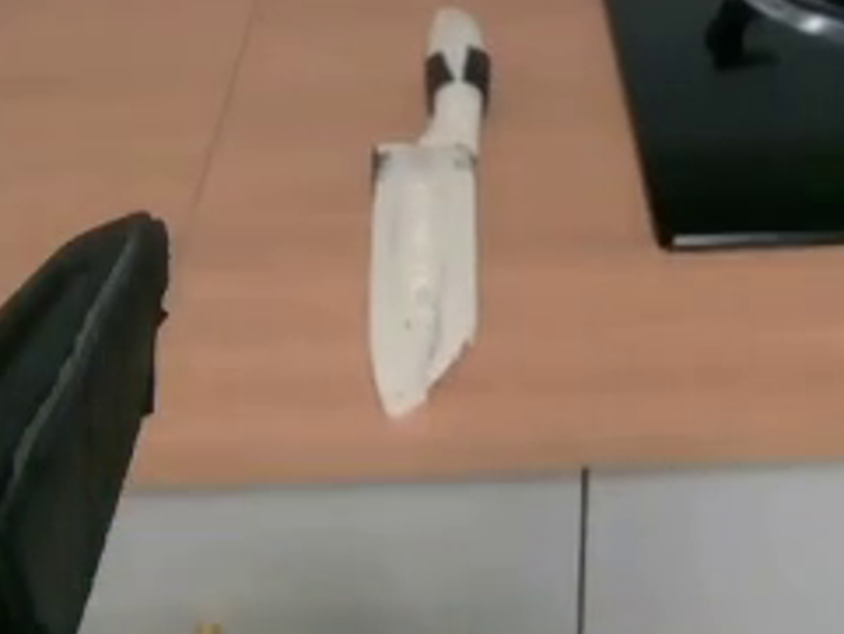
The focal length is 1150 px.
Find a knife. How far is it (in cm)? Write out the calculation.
Pixel: (422, 257)
Edge pixels: (374, 209), (479, 214)
Apparent span = √((479 − 374)² + (214 − 209)²) = 105 px
True span ≈ 4.2 cm
Depth = focal length × true span ÷ apparent span = 1150 × 4.2 ÷ 105 = 46.0 cm
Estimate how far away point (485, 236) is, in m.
0.46
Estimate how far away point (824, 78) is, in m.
0.53
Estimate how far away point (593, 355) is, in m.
0.42
